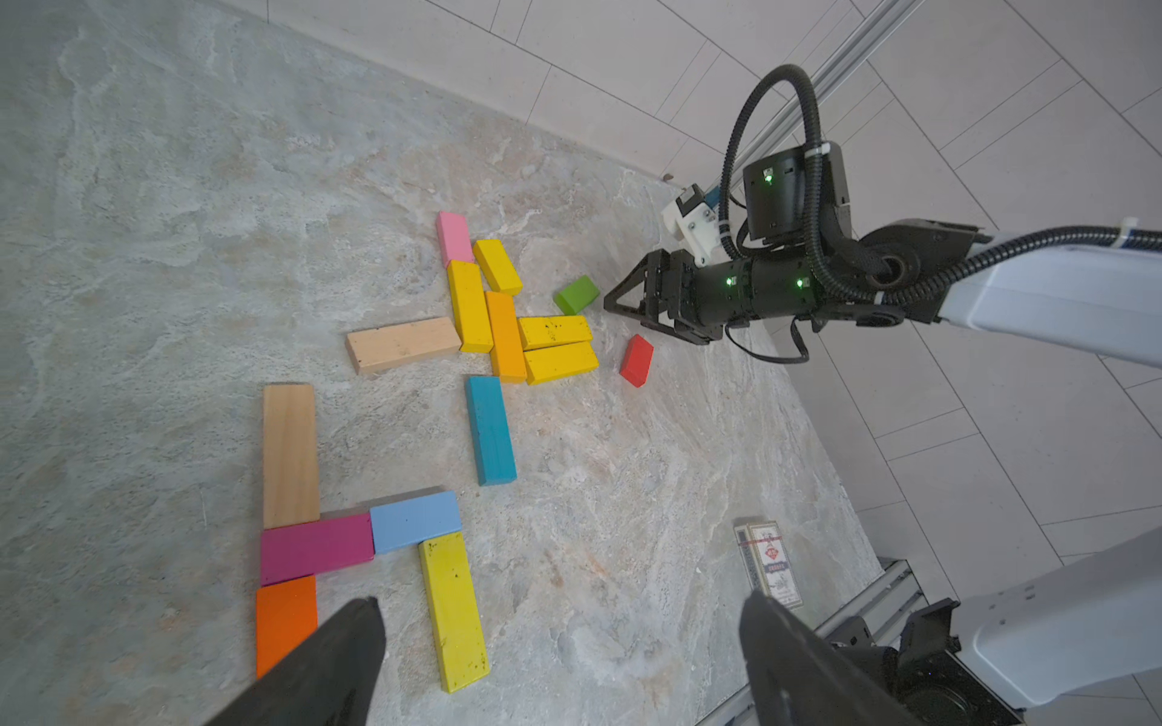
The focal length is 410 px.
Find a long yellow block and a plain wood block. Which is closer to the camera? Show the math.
Long yellow block: pixel (462, 654), depth: about 26.0 cm
Plain wood block: pixel (381, 349), depth: about 31.9 cm
Depths: 26.0 < 31.9
Closer to the camera: long yellow block
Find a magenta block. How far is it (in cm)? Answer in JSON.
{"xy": [312, 548], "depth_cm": 24.5}
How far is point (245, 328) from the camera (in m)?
0.281
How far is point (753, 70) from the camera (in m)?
0.649
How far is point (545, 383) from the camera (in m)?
0.400
